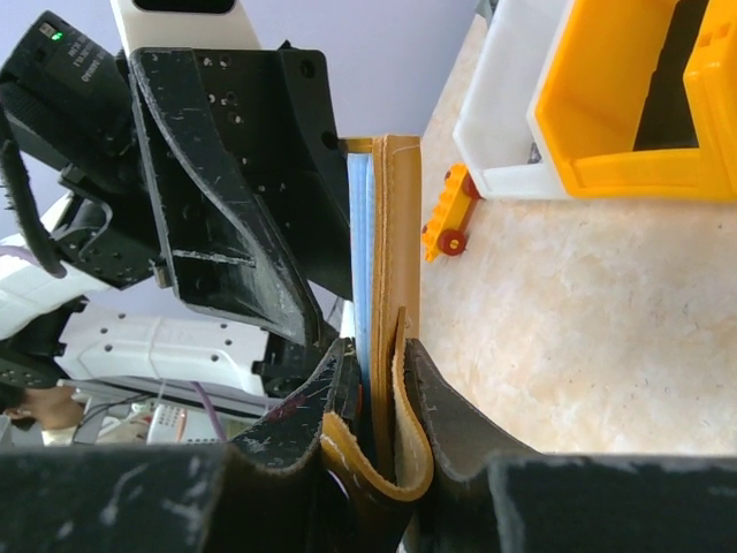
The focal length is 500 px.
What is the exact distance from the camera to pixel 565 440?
1.044ft

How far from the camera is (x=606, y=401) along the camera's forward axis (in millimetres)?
298

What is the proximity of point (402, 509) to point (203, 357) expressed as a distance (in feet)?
1.46

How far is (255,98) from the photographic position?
0.669 feet

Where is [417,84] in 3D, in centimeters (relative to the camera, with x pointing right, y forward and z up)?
(7.6, 76.0, 29.4)

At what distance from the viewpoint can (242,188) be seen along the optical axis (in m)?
0.18

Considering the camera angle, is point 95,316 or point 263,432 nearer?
point 263,432

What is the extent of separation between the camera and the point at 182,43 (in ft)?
0.68

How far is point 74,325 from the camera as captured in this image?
472 millimetres

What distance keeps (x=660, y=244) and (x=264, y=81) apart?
0.25m

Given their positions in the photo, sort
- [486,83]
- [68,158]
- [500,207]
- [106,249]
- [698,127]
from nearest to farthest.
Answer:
[698,127], [68,158], [106,249], [486,83], [500,207]

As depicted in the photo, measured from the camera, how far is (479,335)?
0.45 metres

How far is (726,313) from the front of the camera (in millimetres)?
247

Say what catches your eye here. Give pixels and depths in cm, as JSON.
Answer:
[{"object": "orange bins", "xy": [620, 105], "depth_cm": 32.7}, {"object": "tabletop", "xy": [654, 300], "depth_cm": 28.9}, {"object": "card holder", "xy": [403, 230], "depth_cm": 10.0}]

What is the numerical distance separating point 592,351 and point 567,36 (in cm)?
20.7

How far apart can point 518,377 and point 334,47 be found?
1.813 feet

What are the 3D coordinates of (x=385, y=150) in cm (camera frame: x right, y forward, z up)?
(0.3, 9.2, 2.3)

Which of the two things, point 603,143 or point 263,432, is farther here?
point 603,143
